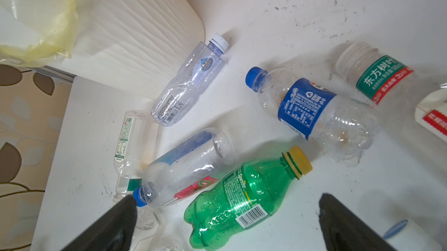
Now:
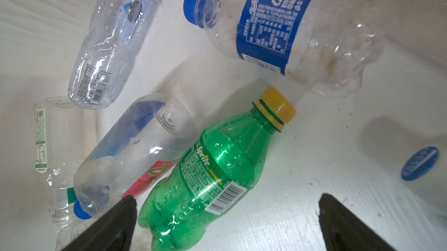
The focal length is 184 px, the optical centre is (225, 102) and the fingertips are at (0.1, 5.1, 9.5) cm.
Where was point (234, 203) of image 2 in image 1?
[256, 223]
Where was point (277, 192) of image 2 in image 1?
[289, 228]
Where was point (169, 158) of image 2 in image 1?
[215, 176]
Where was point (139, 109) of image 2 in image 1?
[203, 136]
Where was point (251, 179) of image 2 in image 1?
[271, 208]
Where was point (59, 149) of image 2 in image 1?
[133, 148]
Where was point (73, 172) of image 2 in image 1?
[136, 168]
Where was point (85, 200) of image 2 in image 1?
[147, 190]
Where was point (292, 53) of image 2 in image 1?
[314, 128]
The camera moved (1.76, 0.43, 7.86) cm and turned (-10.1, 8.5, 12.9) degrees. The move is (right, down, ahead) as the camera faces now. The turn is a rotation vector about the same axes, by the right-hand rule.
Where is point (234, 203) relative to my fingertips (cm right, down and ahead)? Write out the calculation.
Match in image 1: (256, 223)
Lens distortion: small, but non-square pixels can throw off triangulation
Depth: about 14.8 cm
Right of the camera: about 0.7 cm
Down from the camera: about 7.7 cm
From the fingertips = (right, down, depth) - fingertips = (0.7, 7.7, 14.8) - (0.1, 5.1, 9.5) = (0.6, 2.6, 5.3) cm
If I closed now, would that point be between the fingertips? no
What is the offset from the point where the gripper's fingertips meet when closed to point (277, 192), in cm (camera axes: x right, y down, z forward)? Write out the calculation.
Match in image 1: (289, 228)
Lens distortion: small, but non-square pixels can throw off triangulation
Depth: about 17.1 cm
Right of the camera: about 4.8 cm
Down from the camera: about 7.9 cm
From the fingertips = (right, down, depth) - fingertips = (4.8, 7.9, 17.1) - (0.1, 5.1, 9.5) = (4.7, 2.8, 7.6) cm
If I closed now, would that point be between the fingertips? no
